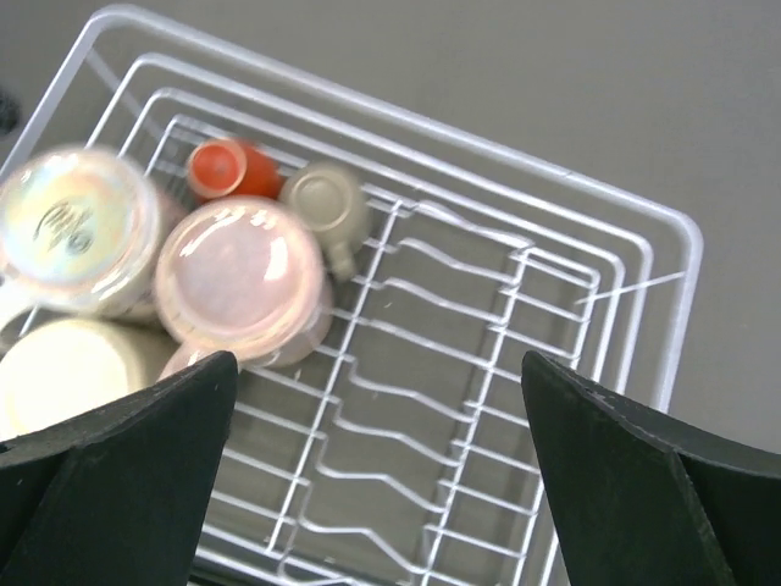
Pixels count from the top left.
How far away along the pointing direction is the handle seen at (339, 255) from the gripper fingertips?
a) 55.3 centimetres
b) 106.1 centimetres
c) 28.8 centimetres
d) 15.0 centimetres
d
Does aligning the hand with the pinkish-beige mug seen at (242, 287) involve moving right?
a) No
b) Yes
a
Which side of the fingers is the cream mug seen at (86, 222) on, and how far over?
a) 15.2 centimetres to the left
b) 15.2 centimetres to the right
a
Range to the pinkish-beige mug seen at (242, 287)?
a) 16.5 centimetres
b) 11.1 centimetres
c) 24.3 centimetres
c
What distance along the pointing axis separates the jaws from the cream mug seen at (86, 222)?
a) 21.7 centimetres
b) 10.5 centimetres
b
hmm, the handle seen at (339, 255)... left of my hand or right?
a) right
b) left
b
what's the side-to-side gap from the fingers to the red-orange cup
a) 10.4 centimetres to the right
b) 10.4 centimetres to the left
b
